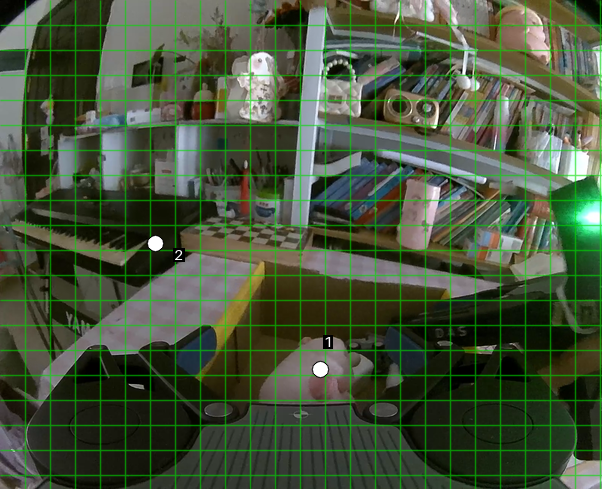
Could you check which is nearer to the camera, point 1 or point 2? When point 1 and point 2 are compared by distance to the camera, the closer is point 1.
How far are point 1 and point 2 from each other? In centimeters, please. The distance of point 1 from point 2 is about 52.9 cm.
